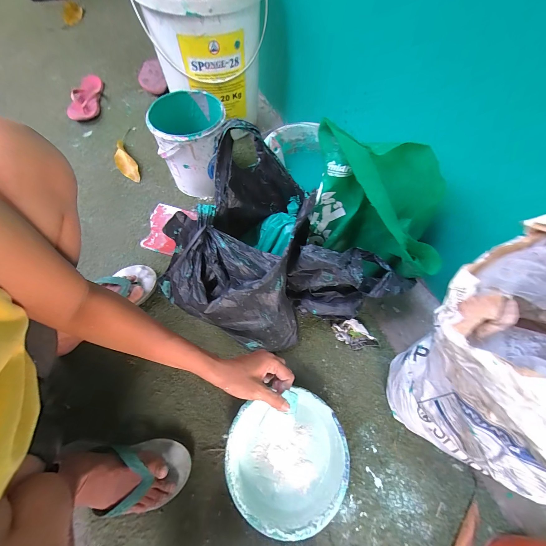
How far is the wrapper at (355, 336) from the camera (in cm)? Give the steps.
Endpoints: (332, 324), (378, 345)
Real span ≈ 11.0 cm
Apparent span = √((378 - 332)² + (345 - 324)²) = 51 px
Focal length ≈ 250 px
Distance = focal length × real span / apparent span = 250 × 11.0 / 51 = 53.9 cm
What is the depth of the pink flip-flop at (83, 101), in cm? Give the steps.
Endpoints: (87, 75), (87, 121)
Real span ≈ 16.6 cm
Apparent span = 121 - 75 = 46 px
Distance = focal length × real span / apparent span = 250 × 16.6 / 46 = 90.2 cm
